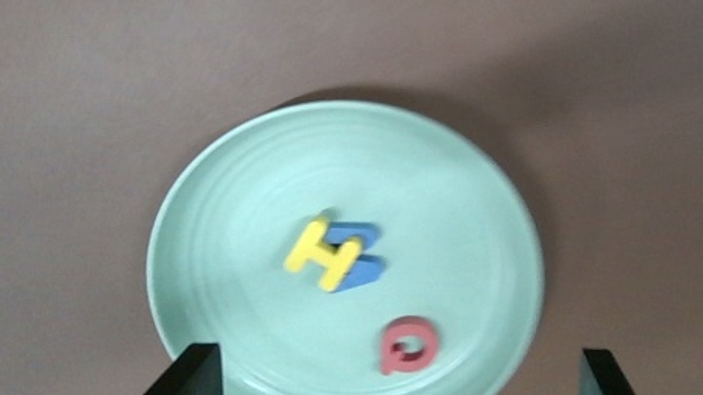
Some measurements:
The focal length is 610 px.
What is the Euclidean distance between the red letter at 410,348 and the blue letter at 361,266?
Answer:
It's about 5.9 cm.
